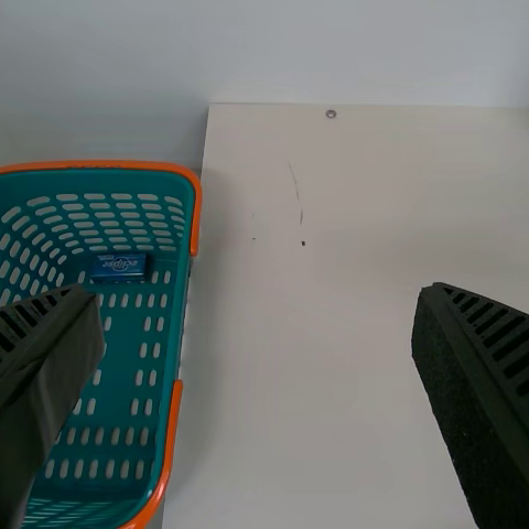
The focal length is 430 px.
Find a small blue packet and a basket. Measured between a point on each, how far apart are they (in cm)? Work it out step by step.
Small blue packet: at (112, 267), depth ≈ 62.0 cm
Basket: at (19, 234), depth ≈ 53.1 cm
Offset in the image plane ≈ 9.2 cm
Depth offset = 62.0 - 53.1 = 8.9 cm
Distance = sqrt(offset in the image plane^2 + depth offset^2) = sqrt(9.2^2 + 8.9^2) = 12.8 cm
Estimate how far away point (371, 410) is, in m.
0.419
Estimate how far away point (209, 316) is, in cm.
46.1
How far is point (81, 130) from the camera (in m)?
0.637
